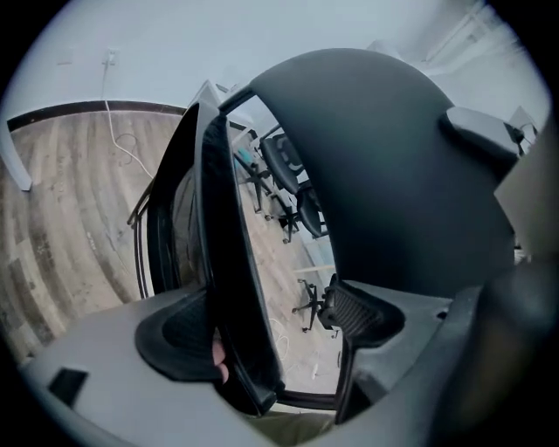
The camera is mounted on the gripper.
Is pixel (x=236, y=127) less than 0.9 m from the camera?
no
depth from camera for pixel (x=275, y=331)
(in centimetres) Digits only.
105.9
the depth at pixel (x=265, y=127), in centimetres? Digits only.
173.9
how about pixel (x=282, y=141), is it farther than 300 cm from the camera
no
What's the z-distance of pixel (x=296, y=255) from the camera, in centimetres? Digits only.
188.0
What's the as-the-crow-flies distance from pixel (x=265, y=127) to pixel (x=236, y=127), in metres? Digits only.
0.453
